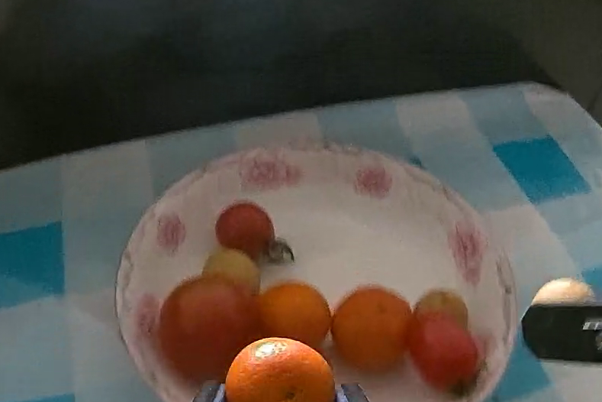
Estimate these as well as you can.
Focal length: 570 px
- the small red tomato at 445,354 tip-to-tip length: 3.7 cm
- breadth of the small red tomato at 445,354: 2.6 cm
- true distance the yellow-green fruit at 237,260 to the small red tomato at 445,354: 10.1 cm
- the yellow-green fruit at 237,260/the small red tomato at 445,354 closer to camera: the small red tomato
